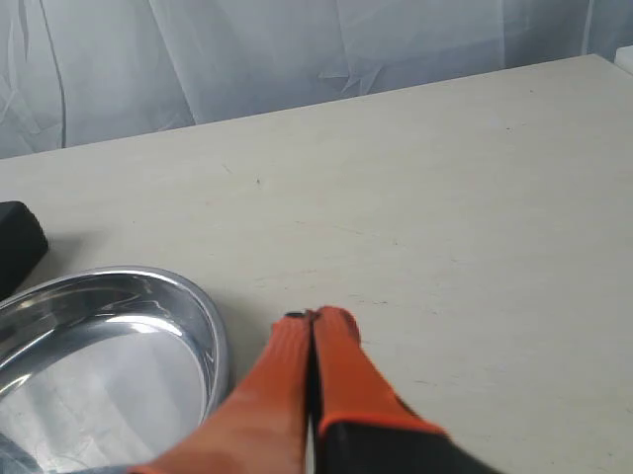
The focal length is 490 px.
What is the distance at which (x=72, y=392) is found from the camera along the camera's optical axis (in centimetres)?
33.6

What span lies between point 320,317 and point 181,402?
0.241 metres

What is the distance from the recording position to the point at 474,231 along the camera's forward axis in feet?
1.288

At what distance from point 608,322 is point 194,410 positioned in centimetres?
26.2

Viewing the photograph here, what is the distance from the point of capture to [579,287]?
329mm

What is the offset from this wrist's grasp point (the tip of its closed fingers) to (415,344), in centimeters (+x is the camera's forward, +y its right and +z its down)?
(19.6, 6.5, 5.1)

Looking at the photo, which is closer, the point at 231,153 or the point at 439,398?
the point at 439,398

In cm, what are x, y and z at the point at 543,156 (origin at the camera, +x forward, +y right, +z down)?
(46.0, 21.4, -5.6)

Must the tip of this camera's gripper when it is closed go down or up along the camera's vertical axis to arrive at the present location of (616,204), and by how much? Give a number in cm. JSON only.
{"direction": "up", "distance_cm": 4.1}

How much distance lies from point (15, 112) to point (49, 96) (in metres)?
0.065

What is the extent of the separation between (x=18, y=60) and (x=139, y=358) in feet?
1.827

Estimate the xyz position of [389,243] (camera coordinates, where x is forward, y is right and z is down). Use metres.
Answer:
(0.401, 0.061, 0.022)

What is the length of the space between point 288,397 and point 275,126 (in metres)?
0.564

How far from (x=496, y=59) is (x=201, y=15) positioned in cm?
41.7

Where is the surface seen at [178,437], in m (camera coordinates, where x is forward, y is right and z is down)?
(0.293, -0.082, 0.132)

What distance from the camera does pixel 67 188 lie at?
0.586 meters

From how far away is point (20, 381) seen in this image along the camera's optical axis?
0.351 meters

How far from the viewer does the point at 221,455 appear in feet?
0.203

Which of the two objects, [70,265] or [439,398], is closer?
[439,398]

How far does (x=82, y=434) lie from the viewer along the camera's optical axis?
0.308m

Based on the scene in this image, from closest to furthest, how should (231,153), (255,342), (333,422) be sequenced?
(333,422)
(255,342)
(231,153)

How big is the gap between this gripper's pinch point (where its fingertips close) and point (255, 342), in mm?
232

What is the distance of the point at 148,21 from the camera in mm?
663

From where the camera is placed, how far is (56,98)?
2.380ft

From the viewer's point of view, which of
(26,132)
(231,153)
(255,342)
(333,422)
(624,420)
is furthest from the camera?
(26,132)

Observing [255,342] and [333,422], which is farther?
[255,342]

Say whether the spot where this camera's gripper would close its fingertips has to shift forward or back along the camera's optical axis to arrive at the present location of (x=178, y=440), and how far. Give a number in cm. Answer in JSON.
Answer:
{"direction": "forward", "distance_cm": 17.2}
